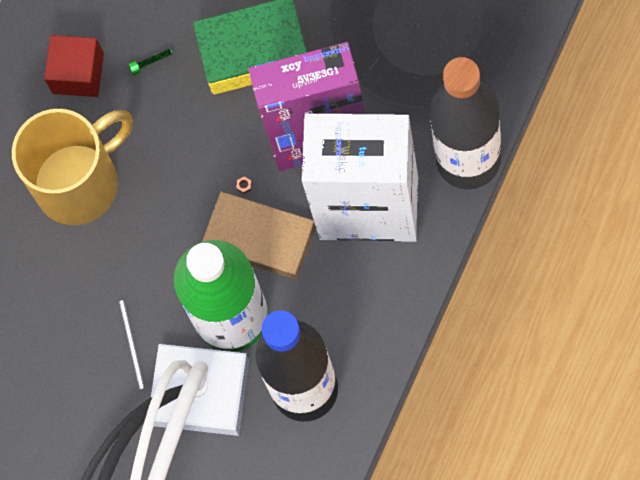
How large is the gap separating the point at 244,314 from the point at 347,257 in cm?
15.2

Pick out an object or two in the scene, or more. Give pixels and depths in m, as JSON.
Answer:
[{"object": "bottle", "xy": [296, 367], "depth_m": 2.089}, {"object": "mug", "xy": [69, 163], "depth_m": 2.326}]

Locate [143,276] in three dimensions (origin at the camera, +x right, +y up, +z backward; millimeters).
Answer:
(-161, -33, -2295)

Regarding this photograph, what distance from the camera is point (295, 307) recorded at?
7.465 ft

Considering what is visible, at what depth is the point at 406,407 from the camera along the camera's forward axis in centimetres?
303.2

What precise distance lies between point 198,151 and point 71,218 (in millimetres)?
134

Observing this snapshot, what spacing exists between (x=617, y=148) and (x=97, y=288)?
0.997m

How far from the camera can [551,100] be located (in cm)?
312.2

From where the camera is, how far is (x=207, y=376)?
7.328ft

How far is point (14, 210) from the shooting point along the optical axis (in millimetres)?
2322

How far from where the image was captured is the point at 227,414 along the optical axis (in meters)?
2.223

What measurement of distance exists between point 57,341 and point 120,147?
0.628 feet

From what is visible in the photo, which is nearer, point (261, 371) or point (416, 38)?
point (261, 371)

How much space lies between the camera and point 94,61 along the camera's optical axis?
91.10 inches

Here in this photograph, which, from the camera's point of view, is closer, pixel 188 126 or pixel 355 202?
pixel 355 202

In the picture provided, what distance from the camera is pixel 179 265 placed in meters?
2.148

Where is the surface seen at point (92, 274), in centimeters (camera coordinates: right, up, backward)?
(-20.8, -3.2, -230.0)

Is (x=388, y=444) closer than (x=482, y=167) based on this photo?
No
